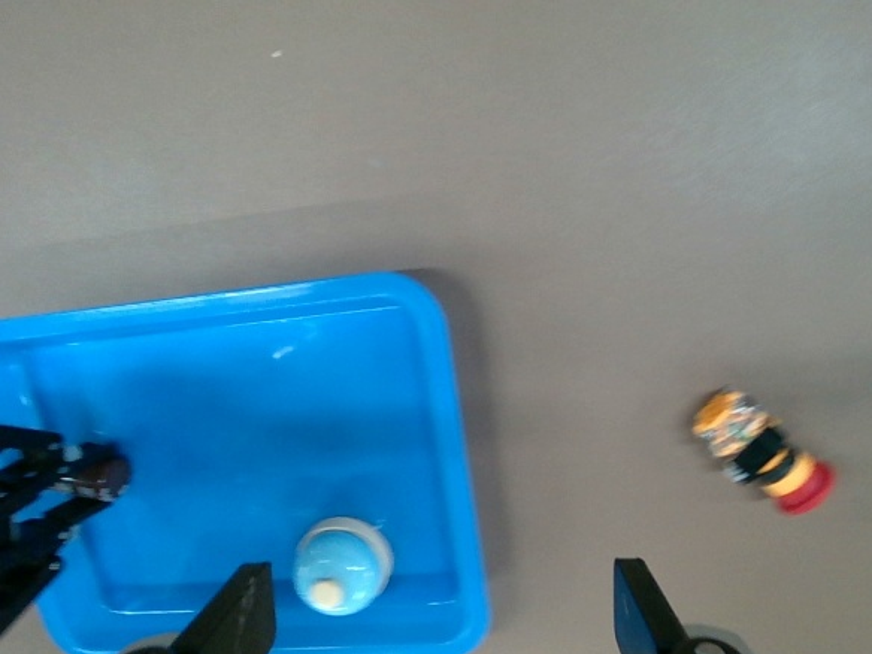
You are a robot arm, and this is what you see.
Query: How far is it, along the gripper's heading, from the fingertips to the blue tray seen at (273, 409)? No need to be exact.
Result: 22 cm.
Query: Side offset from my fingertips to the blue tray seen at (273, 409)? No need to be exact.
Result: 12 cm to the left.
